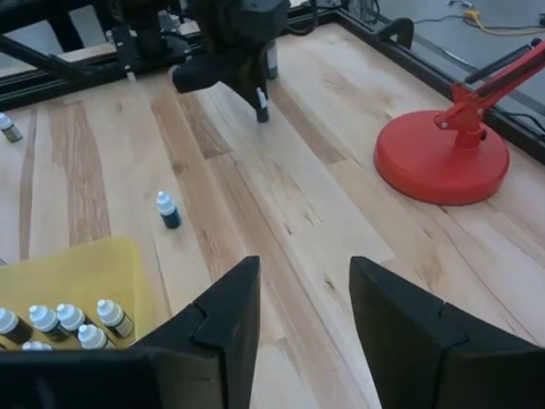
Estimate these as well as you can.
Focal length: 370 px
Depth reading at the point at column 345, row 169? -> about 45.2 centimeters
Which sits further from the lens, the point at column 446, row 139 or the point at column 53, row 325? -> the point at column 446, row 139
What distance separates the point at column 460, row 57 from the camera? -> about 240.5 centimeters
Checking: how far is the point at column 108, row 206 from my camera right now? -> about 44.4 centimeters
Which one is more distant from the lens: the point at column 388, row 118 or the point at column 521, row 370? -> the point at column 388, row 118
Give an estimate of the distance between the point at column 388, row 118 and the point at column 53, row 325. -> about 46.1 centimeters
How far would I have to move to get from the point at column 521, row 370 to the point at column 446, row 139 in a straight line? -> about 43.9 centimeters
